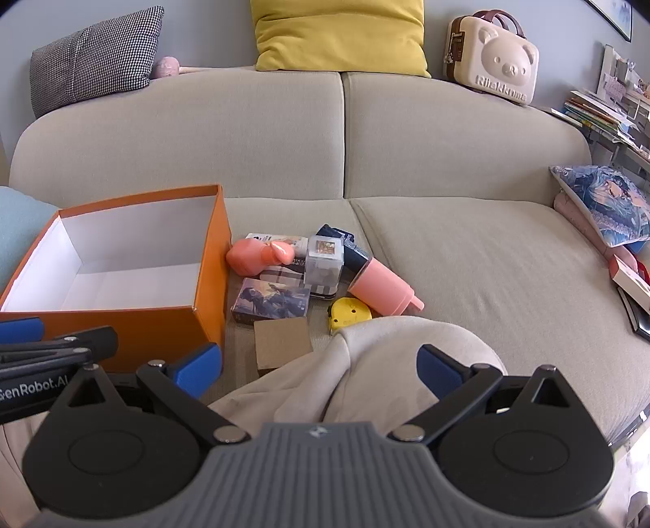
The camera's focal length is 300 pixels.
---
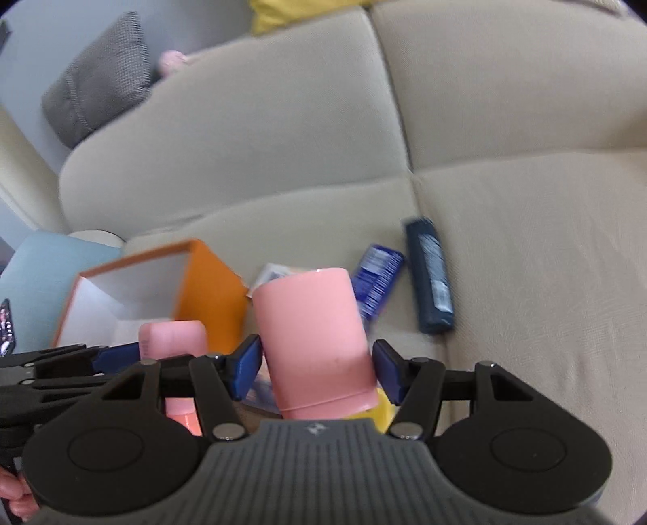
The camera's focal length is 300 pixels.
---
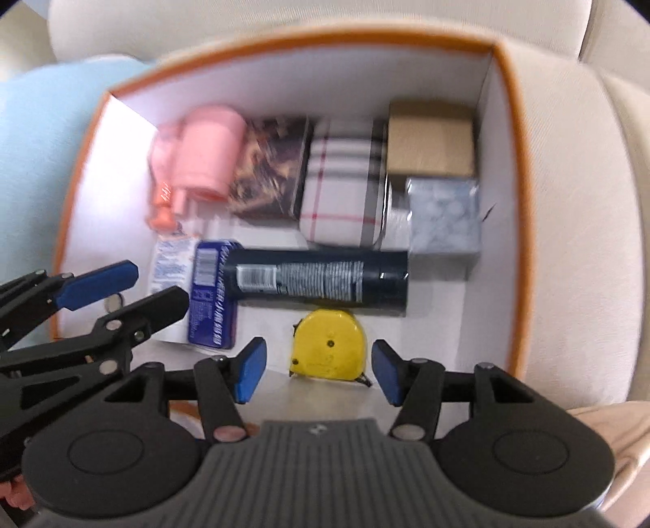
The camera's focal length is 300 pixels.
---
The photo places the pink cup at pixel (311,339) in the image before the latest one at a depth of 0.117 meters.
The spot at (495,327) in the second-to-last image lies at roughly 0.250 meters from the camera.
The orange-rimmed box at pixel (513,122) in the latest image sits 0.108 meters from the camera.
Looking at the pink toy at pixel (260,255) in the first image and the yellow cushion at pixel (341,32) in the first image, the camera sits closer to the pink toy.
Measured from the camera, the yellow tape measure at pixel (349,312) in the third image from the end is 0.378 meters away.
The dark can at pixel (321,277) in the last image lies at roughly 0.194 meters from the camera.
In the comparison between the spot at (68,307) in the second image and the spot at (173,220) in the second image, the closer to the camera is the spot at (68,307) in the second image.
